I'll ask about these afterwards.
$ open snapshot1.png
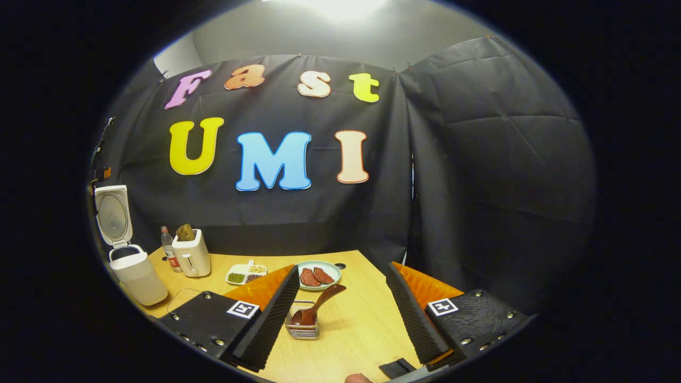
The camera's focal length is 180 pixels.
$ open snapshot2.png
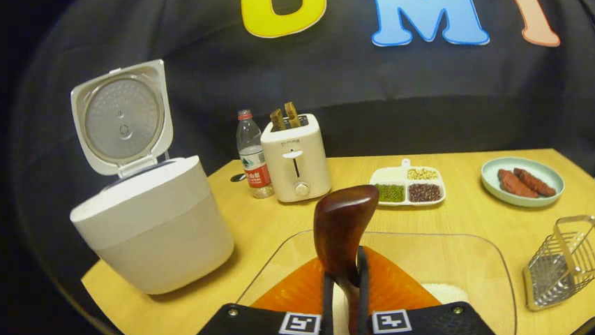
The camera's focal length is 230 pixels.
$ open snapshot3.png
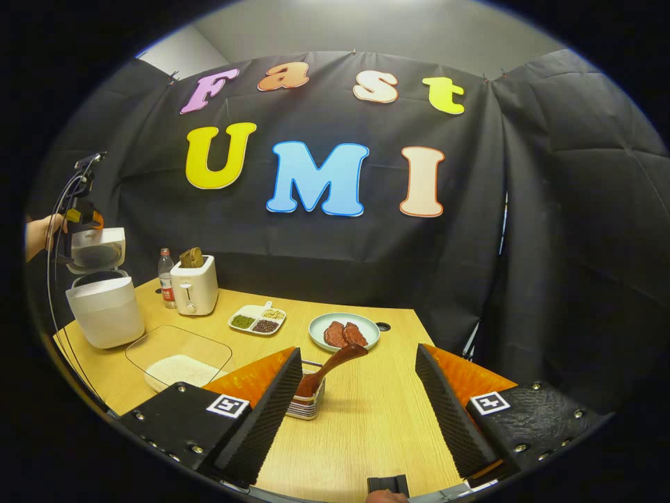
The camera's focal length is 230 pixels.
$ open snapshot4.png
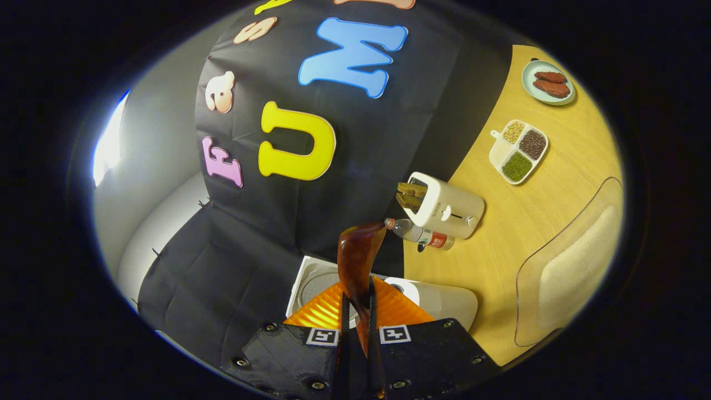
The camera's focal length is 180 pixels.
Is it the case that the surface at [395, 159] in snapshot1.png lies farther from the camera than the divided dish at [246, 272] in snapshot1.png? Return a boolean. True
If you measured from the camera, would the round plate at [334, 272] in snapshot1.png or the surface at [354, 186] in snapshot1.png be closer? round plate at [334, 272] in snapshot1.png
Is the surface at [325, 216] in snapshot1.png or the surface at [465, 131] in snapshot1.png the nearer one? surface at [465, 131] in snapshot1.png
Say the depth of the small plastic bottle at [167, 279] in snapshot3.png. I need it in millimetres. 592
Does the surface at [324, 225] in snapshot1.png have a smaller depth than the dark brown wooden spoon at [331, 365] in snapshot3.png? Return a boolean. False
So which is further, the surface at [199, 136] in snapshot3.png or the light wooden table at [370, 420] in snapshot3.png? surface at [199, 136] in snapshot3.png
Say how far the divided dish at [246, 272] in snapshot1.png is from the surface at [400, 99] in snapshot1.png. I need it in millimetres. 1372
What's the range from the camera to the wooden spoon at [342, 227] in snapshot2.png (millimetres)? 89
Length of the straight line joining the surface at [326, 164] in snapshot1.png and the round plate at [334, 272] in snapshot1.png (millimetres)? 573
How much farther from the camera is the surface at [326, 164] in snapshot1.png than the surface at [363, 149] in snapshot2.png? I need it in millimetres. 174
